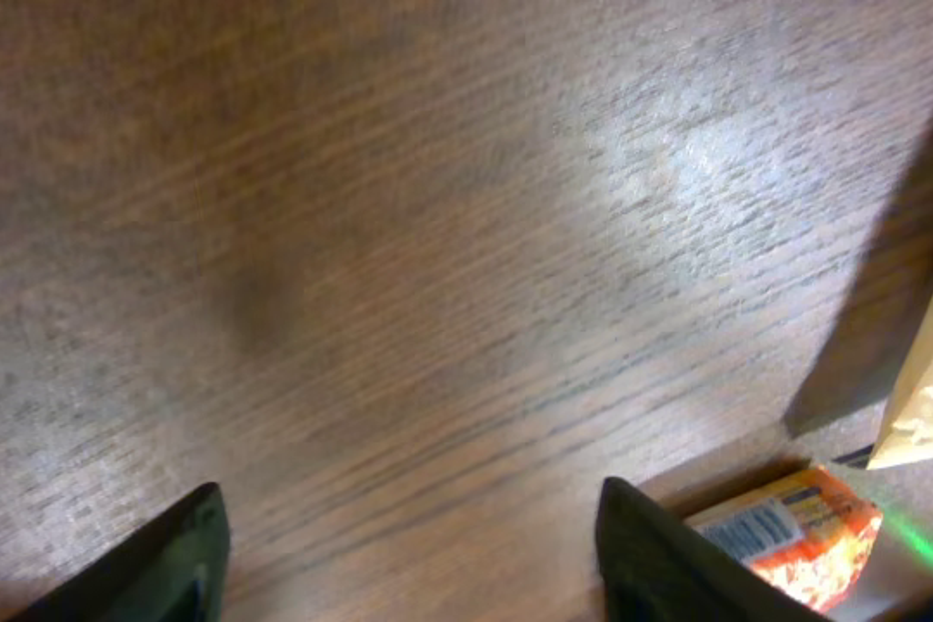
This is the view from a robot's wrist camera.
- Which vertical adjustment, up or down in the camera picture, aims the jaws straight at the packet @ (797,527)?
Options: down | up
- down
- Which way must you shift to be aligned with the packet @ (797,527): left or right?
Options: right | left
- right
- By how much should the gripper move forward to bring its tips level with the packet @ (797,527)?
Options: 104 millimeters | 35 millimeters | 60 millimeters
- 60 millimeters
